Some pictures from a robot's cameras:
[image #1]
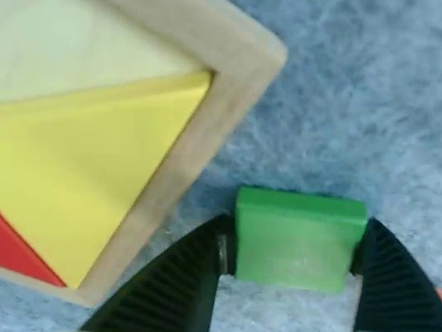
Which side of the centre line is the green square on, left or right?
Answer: right
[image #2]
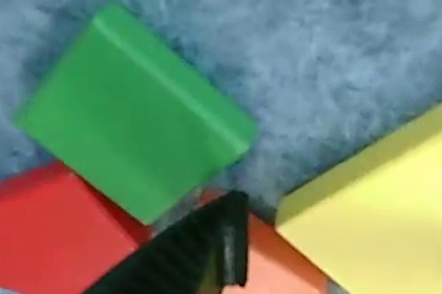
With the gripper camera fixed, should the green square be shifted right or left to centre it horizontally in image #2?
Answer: right
